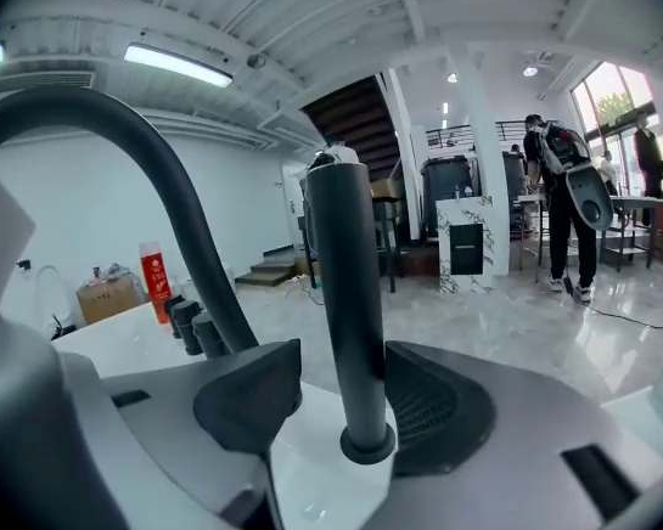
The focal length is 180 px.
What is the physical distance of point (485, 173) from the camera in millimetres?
1483

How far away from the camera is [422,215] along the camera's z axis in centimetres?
236.7

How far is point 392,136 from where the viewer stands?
3091 millimetres

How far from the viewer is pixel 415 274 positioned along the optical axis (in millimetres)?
2262

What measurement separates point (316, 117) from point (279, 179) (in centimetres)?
188.5

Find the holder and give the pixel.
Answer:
(365, 444)

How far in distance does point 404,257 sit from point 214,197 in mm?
3410

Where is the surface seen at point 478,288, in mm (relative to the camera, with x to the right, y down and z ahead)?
(1408, 256, 1497)

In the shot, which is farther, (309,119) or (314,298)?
(309,119)

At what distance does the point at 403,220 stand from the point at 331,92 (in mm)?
2561

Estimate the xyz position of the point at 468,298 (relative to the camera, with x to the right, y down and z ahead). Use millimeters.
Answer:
(1270, 335, 1480)

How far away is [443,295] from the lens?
1631 millimetres

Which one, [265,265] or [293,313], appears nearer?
[293,313]

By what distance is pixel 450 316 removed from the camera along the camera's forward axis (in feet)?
4.30

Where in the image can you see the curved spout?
(150,168)

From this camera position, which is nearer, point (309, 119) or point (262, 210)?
point (309, 119)

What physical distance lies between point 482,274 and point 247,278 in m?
3.43

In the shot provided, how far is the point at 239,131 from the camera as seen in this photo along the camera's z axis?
8.831 ft

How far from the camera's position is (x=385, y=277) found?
237.1 centimetres
